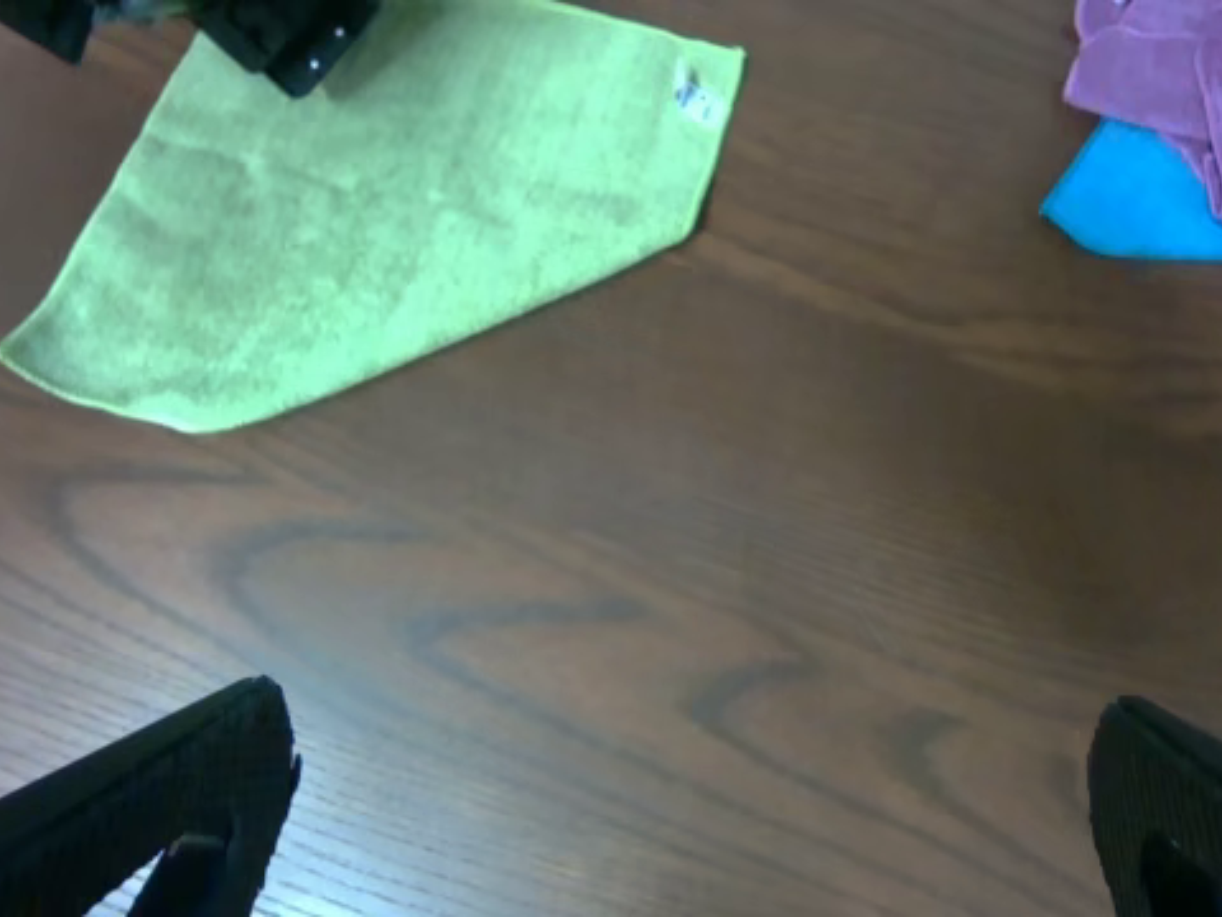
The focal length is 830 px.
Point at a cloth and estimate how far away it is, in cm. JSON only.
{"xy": [327, 230], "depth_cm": 43.5}
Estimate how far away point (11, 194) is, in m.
0.431
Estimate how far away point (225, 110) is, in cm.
45.1
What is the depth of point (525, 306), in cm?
43.0
